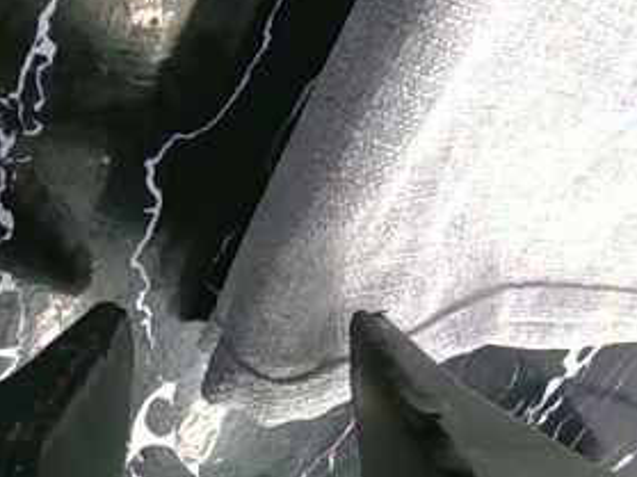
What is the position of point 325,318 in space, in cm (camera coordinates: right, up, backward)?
(0.1, -1.5, -16.7)

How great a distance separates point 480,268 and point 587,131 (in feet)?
0.13

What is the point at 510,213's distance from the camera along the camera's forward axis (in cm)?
20.6

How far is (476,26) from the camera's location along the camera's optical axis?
0.14 meters

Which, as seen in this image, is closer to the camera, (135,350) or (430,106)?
(430,106)

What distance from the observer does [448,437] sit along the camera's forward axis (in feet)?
0.31

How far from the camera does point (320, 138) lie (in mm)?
145

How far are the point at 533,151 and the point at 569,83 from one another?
0.02m

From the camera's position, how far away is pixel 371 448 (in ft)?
0.43

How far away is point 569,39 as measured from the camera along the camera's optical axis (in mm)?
178

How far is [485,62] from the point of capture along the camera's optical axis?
0.531 ft

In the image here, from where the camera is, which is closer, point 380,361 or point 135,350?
point 380,361

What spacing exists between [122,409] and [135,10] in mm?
62

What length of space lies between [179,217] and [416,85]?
0.05 m

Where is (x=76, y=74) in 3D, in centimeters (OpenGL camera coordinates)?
(-3.4, 2.3, -12.2)

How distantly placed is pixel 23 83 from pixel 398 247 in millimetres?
84

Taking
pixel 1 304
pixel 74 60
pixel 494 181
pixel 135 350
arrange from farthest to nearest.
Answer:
pixel 494 181
pixel 135 350
pixel 1 304
pixel 74 60

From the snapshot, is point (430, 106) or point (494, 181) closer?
point (430, 106)

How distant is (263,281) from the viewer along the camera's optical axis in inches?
5.99

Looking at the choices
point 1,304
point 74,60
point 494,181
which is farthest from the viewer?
point 494,181

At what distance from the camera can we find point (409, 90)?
140 millimetres

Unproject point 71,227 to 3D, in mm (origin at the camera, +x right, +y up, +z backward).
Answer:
(-39, 2, -139)
